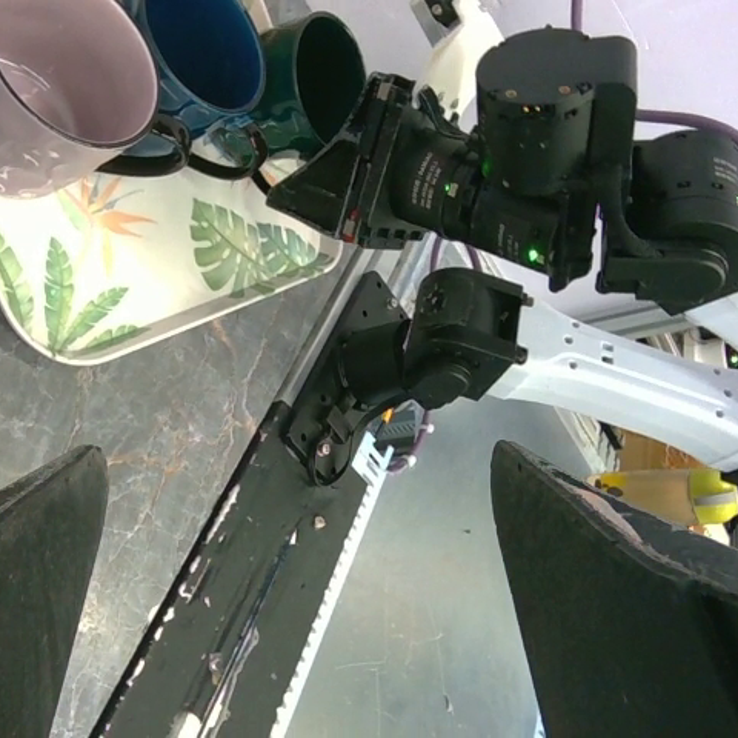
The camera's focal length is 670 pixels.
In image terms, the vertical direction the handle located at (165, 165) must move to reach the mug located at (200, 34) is up.
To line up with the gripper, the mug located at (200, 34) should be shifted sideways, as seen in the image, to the right.
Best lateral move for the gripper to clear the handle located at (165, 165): right.
